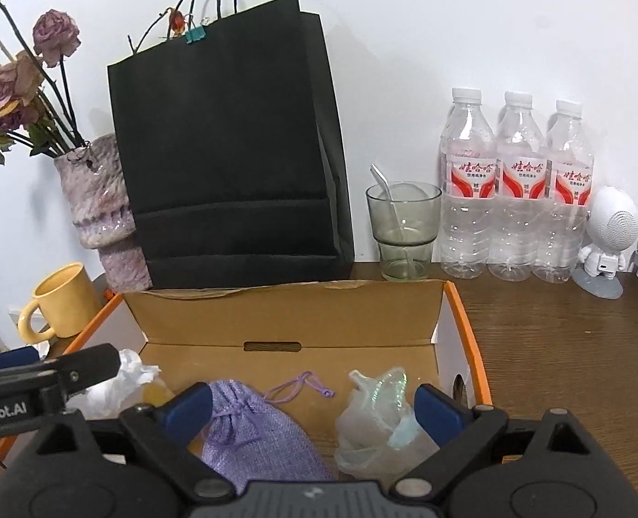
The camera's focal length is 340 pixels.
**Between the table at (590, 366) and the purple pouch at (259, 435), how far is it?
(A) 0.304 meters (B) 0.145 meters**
(A) 0.304 meters

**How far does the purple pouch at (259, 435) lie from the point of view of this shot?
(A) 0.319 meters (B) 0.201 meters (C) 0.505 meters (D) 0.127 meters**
(B) 0.201 meters

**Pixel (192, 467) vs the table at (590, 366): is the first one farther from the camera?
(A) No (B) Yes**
(A) No

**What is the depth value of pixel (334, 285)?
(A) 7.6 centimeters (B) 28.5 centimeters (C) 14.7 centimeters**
(B) 28.5 centimeters

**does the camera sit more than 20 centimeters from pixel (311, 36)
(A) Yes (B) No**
(A) Yes

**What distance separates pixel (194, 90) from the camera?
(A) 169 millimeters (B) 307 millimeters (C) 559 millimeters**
(B) 307 millimeters

